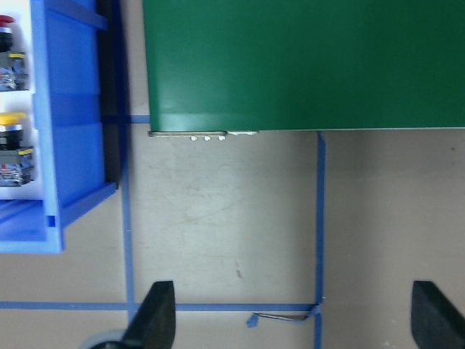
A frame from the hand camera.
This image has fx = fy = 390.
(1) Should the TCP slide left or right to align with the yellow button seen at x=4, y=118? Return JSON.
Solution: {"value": "left"}
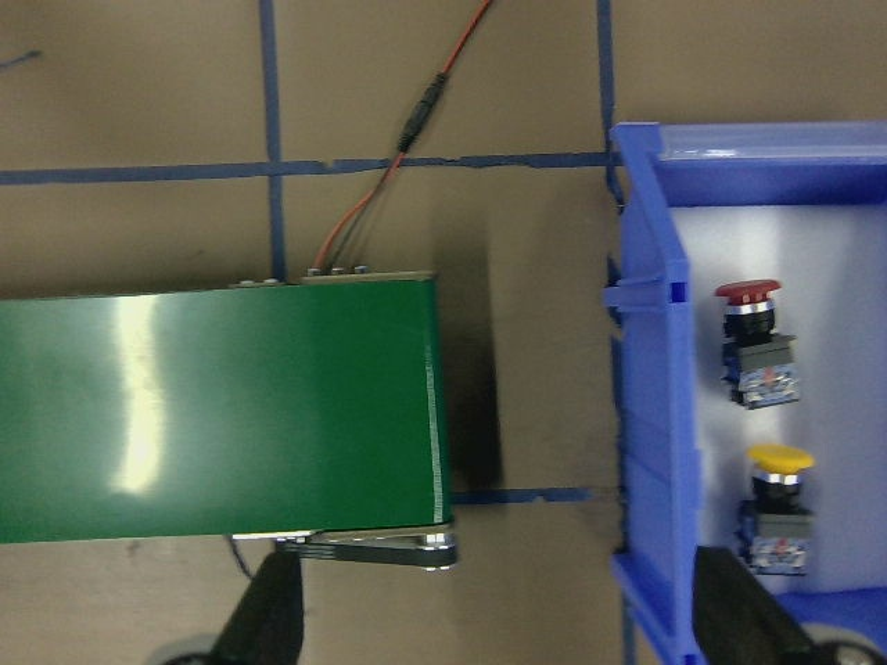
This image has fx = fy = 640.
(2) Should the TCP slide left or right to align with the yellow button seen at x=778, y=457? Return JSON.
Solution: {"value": "right"}
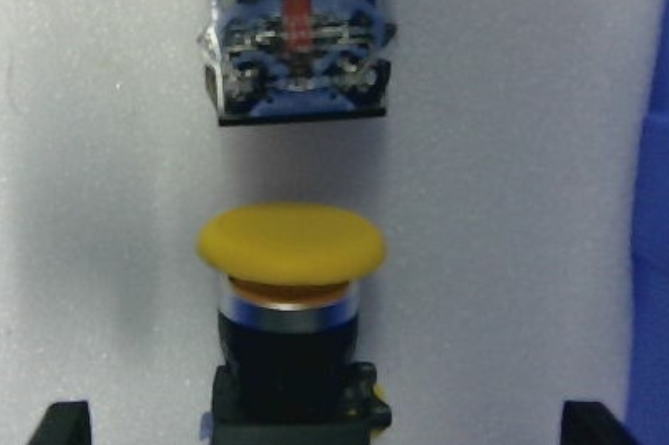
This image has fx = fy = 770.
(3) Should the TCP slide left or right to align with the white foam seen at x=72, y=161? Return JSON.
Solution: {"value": "left"}
